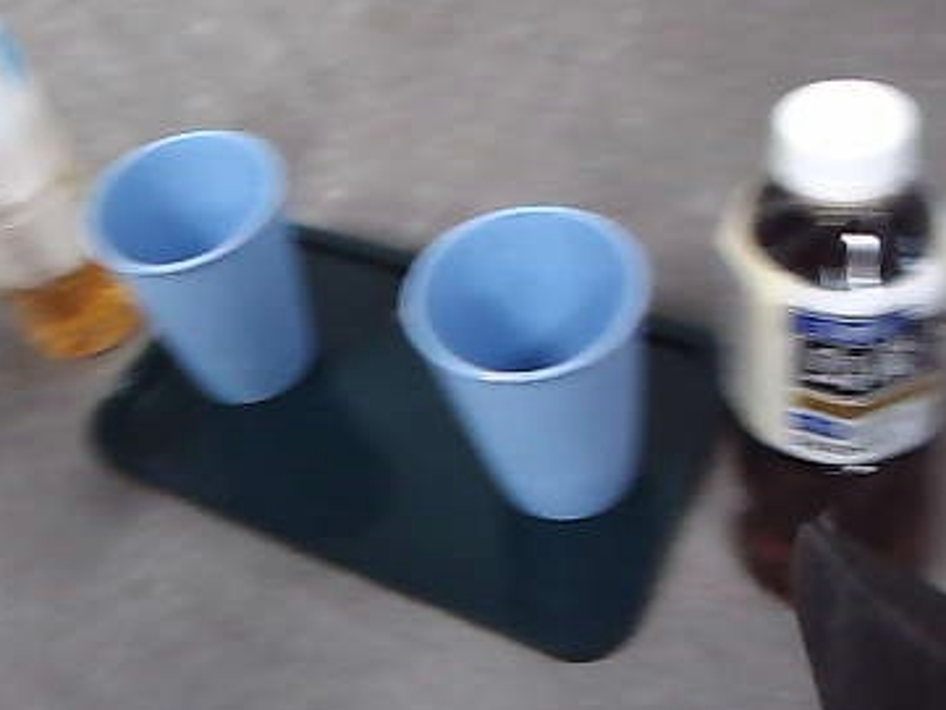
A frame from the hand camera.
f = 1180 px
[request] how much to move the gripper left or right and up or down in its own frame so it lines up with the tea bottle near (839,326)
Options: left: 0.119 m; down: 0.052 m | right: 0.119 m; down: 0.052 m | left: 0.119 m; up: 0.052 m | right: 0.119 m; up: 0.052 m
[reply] right: 0.119 m; down: 0.052 m
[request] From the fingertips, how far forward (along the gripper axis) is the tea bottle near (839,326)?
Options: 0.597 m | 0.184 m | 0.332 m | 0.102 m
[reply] 0.184 m
